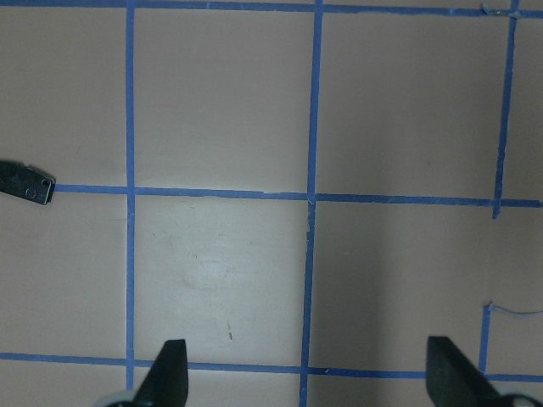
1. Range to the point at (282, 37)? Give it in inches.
approx. 19.7 in
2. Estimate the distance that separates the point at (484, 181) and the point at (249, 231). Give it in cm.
approx. 31.3 cm
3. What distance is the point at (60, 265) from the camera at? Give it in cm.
approx. 53.4 cm
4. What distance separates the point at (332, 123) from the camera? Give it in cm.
approx. 50.9 cm
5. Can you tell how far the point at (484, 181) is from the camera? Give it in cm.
approx. 51.1 cm
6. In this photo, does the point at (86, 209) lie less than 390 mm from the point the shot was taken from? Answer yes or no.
no
